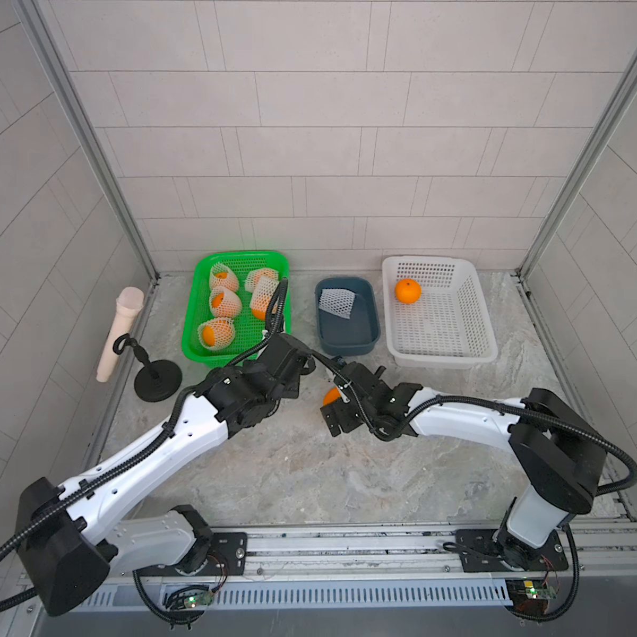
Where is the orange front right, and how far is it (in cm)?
(407, 291), 112.2 cm
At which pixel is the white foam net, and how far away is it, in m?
(338, 301), 1.088 m
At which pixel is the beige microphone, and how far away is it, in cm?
(129, 300), 76.3 cm
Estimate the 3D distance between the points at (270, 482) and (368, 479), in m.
0.208
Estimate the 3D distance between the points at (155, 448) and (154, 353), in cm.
63.5
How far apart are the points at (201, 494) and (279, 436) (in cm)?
19.6
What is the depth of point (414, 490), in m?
0.822
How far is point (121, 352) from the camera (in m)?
0.817
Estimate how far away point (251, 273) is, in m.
1.140
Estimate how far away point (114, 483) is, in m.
0.418
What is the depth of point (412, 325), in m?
1.095
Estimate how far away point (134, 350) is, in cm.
85.9
